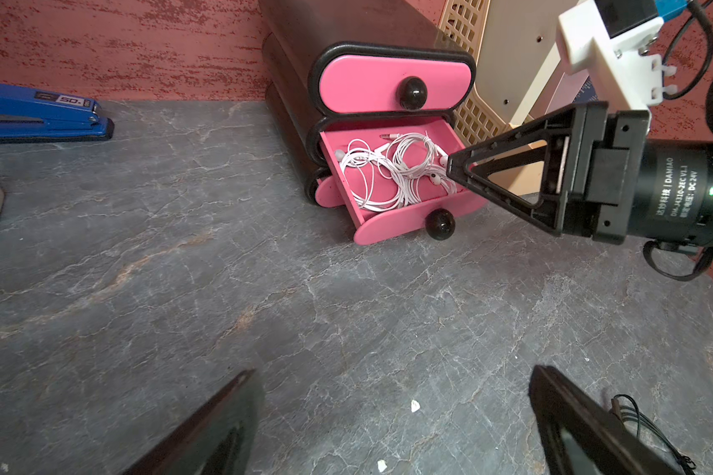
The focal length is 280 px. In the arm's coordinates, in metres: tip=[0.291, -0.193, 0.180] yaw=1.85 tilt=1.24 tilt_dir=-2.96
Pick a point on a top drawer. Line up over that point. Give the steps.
Top drawer: at (389, 81)
Spot straight below the gripper: (337, 452)
Gap right in the picture ≈ -0.004 m
Gap up in the picture ≈ 0.246 m
Picture right, in the arm's axes = (cos(yaw), sin(yaw)) = (cos(1.85), sin(1.85)) = (-0.276, 0.961)
Picture up, in the arm's axes = (-sin(yaw), cos(yaw)) = (-0.961, -0.276)
Move = gap right · picture right + gap up · picture up = -0.004 · (-0.276, 0.961) + 0.246 · (-0.961, -0.276) = (-0.235, -0.072) m
New position = tip + move = (0.291, -0.193) + (-0.235, -0.072) = (0.056, -0.265) m
Length of the move = √((-0.235)² + (-0.072)²) = 0.246 m
Lined up to begin with (within 0.02 m)? 0.246 ≥ 0.02, so no
